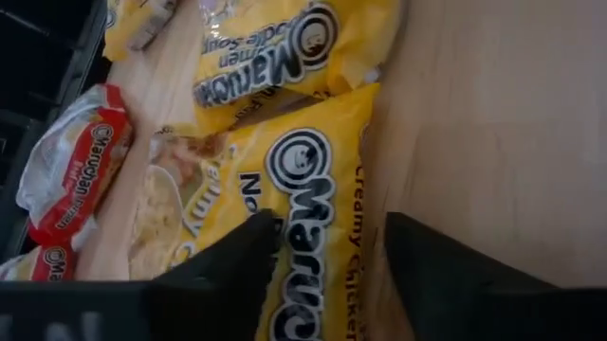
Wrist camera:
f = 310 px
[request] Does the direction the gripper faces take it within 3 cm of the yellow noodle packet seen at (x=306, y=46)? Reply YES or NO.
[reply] NO.
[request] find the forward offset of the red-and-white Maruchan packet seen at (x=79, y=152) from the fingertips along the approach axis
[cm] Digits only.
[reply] 13.5
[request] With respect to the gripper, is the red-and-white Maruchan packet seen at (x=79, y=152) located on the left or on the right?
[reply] left
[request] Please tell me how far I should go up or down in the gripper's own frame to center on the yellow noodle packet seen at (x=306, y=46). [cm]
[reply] up by 6.1
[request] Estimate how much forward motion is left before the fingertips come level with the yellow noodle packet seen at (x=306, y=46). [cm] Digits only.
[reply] 2.6
